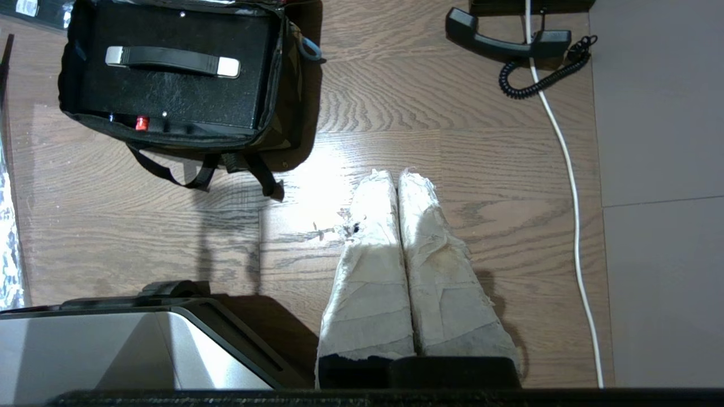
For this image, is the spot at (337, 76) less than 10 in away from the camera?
No
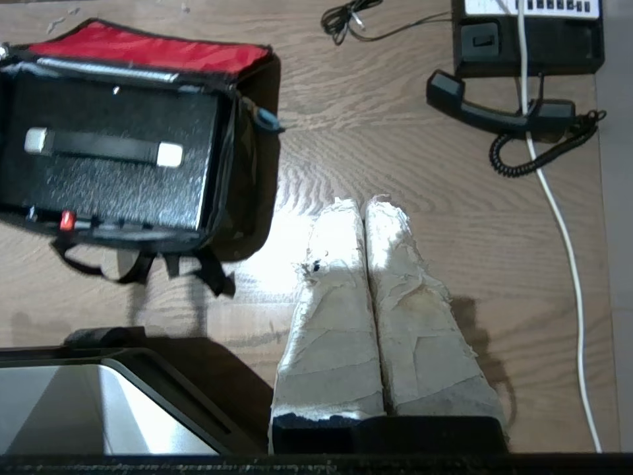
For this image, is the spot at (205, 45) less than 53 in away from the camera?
Yes
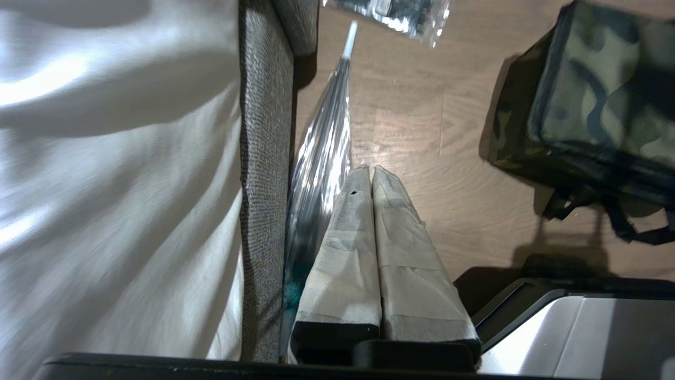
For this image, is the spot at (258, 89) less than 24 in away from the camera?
Yes
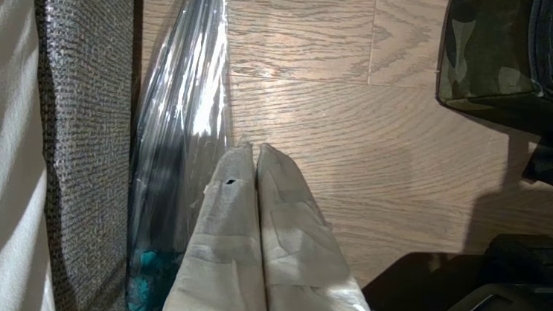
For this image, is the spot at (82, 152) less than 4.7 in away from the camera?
No
